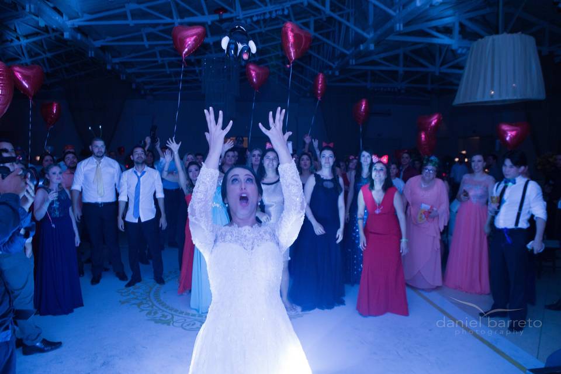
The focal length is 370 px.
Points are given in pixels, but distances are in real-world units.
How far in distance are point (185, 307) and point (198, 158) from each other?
161 inches

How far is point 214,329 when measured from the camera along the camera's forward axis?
1.49m

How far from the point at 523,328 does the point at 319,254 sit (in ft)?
6.52

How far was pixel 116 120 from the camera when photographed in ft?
45.8

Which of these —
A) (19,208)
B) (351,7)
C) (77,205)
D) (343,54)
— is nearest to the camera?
(19,208)

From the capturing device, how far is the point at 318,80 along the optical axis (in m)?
7.64

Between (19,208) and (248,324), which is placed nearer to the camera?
(248,324)

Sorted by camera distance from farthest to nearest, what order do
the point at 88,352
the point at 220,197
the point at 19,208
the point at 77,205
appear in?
1. the point at 77,205
2. the point at 220,197
3. the point at 88,352
4. the point at 19,208

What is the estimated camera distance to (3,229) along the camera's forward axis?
1.59m

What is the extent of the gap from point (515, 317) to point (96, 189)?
459 cm

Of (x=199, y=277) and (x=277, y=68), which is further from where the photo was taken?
(x=277, y=68)

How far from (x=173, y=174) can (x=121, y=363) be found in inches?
124

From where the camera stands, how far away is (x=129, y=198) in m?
4.40

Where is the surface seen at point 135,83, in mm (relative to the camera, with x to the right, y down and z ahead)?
(-5168, -3706, 13188)

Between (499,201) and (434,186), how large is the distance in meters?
1.02

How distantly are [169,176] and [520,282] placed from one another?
14.6ft

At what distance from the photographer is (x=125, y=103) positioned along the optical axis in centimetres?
1461

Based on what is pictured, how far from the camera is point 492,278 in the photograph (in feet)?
11.6

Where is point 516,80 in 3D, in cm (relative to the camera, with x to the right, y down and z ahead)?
(124, -56, 194)

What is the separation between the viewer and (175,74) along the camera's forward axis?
13477mm

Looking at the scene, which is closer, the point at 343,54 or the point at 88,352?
the point at 88,352

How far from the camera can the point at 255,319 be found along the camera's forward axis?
1481mm

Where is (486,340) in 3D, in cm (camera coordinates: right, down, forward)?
(178, 133, 320)
